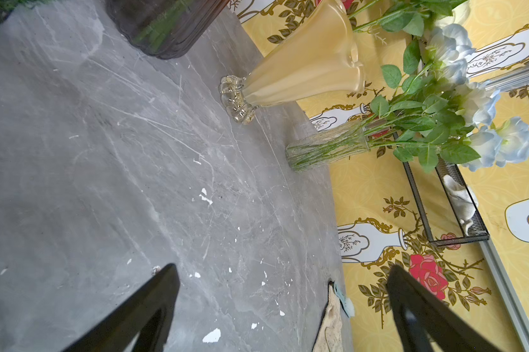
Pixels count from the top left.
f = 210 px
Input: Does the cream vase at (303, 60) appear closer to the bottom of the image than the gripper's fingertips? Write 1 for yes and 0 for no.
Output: 0.
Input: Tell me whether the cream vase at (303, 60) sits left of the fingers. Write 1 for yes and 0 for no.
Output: 0
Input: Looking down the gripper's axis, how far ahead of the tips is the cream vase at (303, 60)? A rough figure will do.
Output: Looks like 10 inches.
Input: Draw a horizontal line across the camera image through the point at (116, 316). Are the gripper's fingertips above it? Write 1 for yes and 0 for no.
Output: 1.
